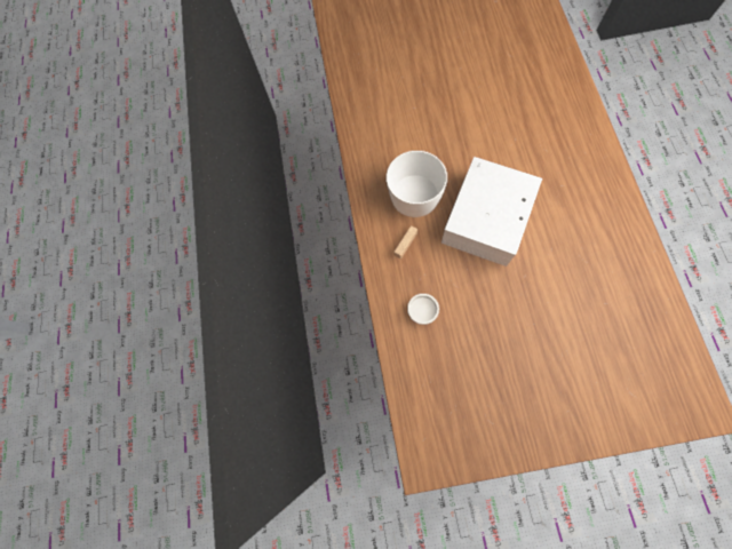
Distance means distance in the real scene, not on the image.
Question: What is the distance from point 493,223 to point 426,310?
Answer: Approximately 0.20 m

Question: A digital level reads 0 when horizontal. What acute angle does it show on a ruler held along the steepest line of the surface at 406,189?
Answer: Approximately 0°

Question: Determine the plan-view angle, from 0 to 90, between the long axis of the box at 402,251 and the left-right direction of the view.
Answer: Approximately 58°

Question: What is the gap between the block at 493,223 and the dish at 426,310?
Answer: Approximately 0.11 m

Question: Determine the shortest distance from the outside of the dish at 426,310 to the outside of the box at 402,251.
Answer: Approximately 0.08 m

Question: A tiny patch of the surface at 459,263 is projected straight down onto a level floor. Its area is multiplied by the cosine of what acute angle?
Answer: Approximately 0°

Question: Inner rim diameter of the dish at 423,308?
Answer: Approximately 0.05 m

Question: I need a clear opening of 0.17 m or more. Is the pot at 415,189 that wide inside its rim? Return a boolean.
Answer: False

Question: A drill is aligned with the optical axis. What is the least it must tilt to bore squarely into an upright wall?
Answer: Approximately 72°

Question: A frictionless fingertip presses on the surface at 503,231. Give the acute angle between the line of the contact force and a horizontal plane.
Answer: Approximately 90°

